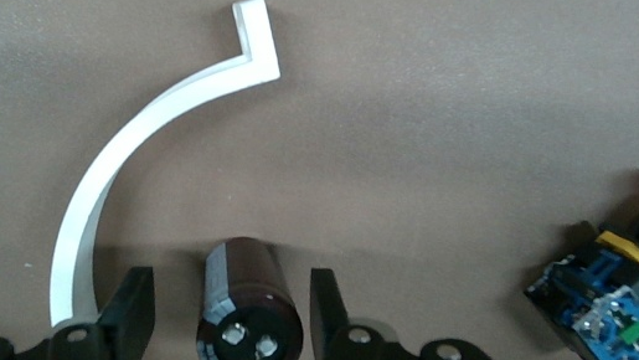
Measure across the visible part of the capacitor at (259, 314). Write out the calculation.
Actual size: about 2.8 cm
Endpoints: (202, 308), (301, 320)
Size in the image = sqrt((301 - 202)^2 + (320 - 308)^2) = 100 px
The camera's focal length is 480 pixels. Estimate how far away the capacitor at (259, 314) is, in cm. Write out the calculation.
Distance = focal length * actual size / size in the image = 480 * 2.8 / 100 = 13.4 cm
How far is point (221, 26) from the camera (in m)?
0.17
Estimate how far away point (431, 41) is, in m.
0.17
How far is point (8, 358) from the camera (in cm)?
10.6
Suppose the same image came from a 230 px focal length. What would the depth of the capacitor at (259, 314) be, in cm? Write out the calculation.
Distance = focal length * actual size / size in the image = 230 * 2.8 / 100 = 6.4 cm
